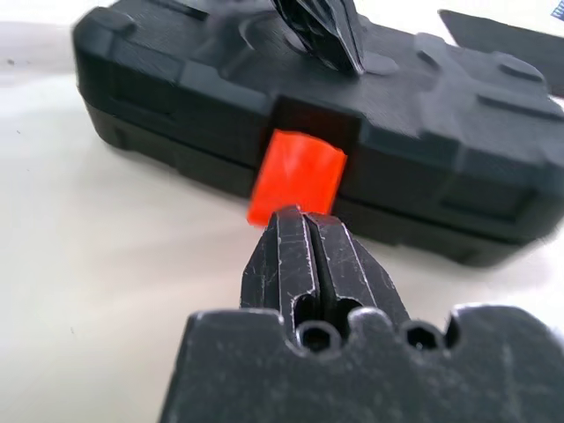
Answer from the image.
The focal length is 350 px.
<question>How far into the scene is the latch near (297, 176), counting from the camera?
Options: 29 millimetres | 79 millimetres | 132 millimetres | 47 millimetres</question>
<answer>132 millimetres</answer>
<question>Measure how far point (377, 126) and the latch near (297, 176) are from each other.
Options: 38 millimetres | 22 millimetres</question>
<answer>38 millimetres</answer>
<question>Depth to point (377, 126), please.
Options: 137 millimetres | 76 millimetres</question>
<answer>137 millimetres</answer>
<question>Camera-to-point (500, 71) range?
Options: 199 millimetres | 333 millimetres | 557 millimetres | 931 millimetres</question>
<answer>199 millimetres</answer>
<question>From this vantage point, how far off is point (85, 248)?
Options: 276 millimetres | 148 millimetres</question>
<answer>148 millimetres</answer>
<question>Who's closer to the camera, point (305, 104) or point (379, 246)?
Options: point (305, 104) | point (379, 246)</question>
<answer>point (305, 104)</answer>
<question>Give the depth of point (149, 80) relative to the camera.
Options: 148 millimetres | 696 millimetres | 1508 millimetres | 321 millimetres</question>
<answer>148 millimetres</answer>
